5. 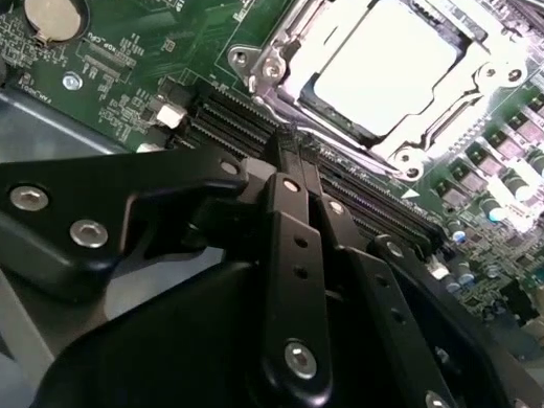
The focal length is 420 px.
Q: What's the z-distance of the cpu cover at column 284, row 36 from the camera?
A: 15.0 cm
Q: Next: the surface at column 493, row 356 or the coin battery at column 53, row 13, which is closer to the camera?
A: the surface at column 493, row 356
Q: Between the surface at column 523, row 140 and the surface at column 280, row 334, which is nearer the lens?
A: the surface at column 280, row 334
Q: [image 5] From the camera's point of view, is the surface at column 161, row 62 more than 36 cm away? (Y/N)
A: N
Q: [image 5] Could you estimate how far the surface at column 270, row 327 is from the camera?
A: 6.7 cm
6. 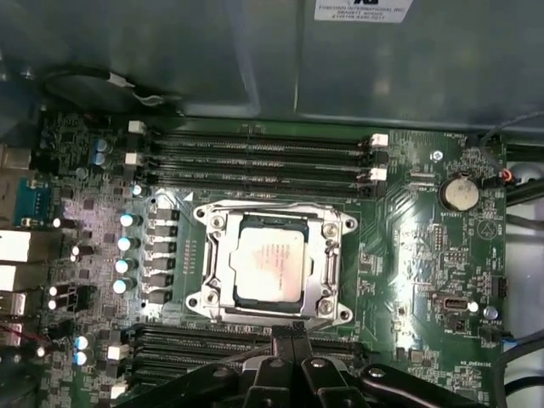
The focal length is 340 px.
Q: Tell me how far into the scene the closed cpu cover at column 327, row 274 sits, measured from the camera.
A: 20.3 cm
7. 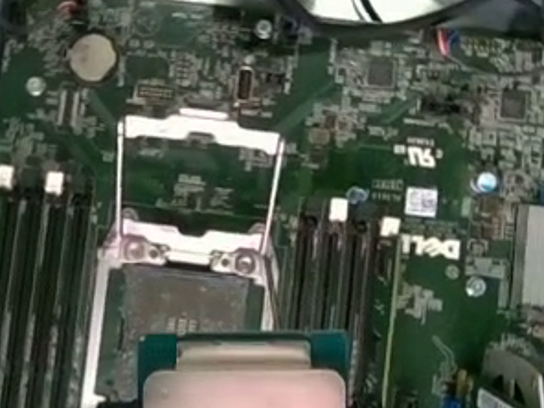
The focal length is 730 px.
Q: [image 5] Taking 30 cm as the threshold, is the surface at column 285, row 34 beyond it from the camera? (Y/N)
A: N
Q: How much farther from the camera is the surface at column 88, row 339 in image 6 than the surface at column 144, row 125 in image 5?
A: 2.9 cm
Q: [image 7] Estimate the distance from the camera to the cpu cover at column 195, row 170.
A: 30.8 cm
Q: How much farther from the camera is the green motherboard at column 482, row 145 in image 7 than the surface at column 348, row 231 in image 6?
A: 11.0 cm
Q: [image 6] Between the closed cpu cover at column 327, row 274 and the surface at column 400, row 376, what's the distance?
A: 9.8 cm
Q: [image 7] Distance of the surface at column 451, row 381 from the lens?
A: 31.8 cm
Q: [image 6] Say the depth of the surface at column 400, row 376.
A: 10.5 cm
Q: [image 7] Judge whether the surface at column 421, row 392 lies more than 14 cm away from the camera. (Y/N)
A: Y
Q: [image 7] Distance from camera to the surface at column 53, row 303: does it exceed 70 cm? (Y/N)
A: N
